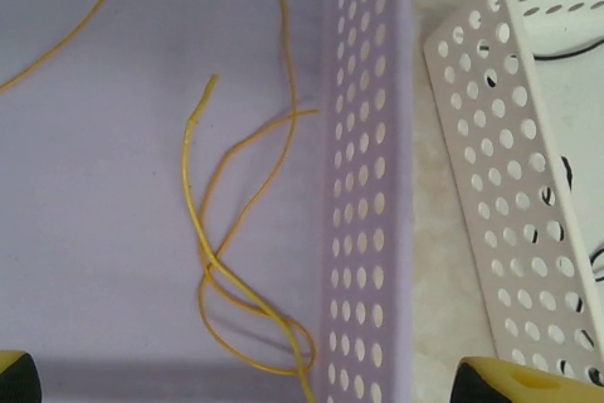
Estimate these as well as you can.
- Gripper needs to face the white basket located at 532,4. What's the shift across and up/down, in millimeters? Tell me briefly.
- Approximately 159 millimeters to the right and 49 millimeters up.
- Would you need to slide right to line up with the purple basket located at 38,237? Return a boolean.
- False
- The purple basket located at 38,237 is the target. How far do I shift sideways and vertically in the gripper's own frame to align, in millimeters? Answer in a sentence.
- The alignment correction needed for the purple basket located at 38,237 in gripper coordinates is 100 millimeters to the left and 51 millimeters down.
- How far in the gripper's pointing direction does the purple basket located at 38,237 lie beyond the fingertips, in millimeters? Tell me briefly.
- 138 millimeters ahead.
